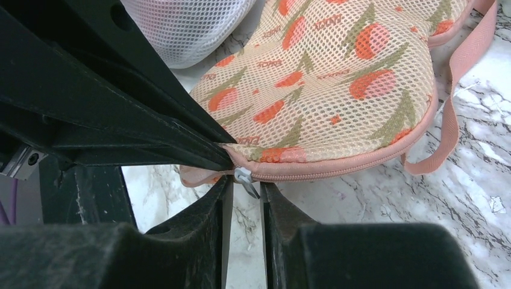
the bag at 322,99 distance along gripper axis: 31 mm
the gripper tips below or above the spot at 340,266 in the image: above
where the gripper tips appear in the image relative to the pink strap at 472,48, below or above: below
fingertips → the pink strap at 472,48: 205 mm
